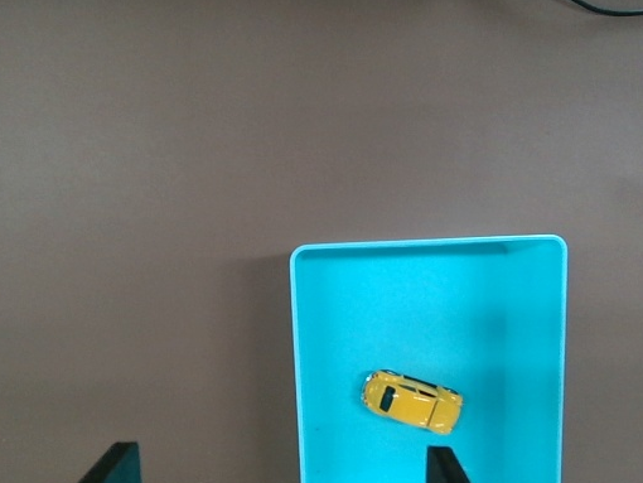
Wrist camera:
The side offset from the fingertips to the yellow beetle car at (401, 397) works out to 0.10 m right.
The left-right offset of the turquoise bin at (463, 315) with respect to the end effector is 0.17 m right.
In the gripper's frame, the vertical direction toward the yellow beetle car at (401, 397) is down.
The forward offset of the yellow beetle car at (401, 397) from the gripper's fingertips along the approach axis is 0.32 m.
